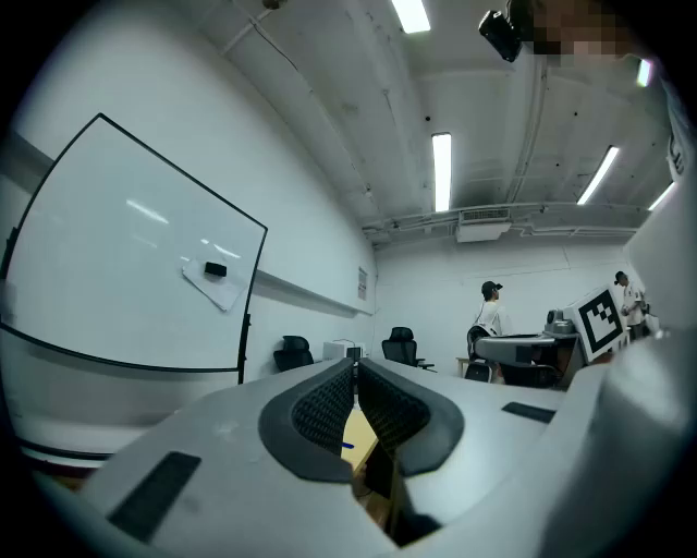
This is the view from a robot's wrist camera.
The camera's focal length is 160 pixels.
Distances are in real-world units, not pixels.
Question: What's the straight distance from the point at 341,291 over to the point at 453,374? Tell me briefly.
Answer: Straight line: 2.41 m.

Question: Camera distance of the point at 453,374? Tell me briefly.
Answer: About 2.33 m.

Question: Any idea how far the point at 398,273 is from the point at 463,352? Tell me briefly.
Answer: Roughly 1.98 m.

Question: Farther one, the point at 463,352 or the point at 398,273? Tell me briefly.
Answer: That would be the point at 398,273.

Question: Depth reading at the point at 411,213? Tell me briefly.
Answer: Approximately 2.83 m.

Question: Which is nearer to the camera, would you say: the point at 354,231 or the point at 341,291? Tell me briefly.
Answer: It looks like the point at 341,291 is nearer.

Question: I want to know how far the point at 378,339 is from the camera. Tell me briefly.
Answer: About 3.11 m from the camera.

